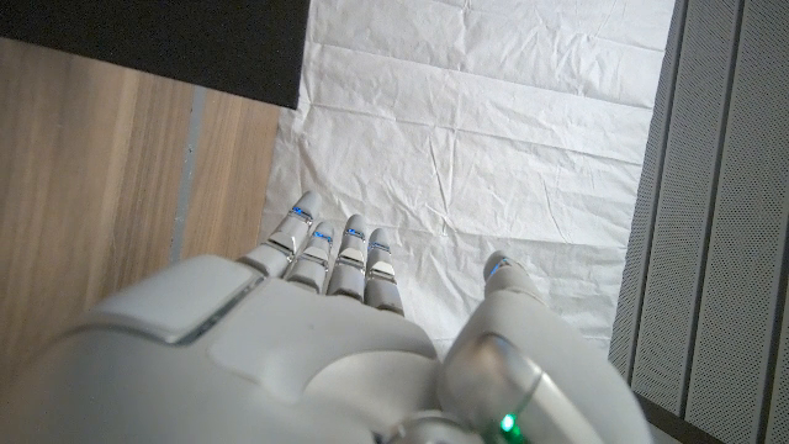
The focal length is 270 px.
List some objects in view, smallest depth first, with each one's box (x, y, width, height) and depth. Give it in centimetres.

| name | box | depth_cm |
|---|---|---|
| black panel | [0, 0, 308, 109] | 11.0 |
| white cloth | [261, 0, 412, 353] | 57.9 |
| gray perforated panel | [632, 0, 108, 414] | 117.8 |
| gray perforated panel | [609, 0, 76, 380] | 131.2 |

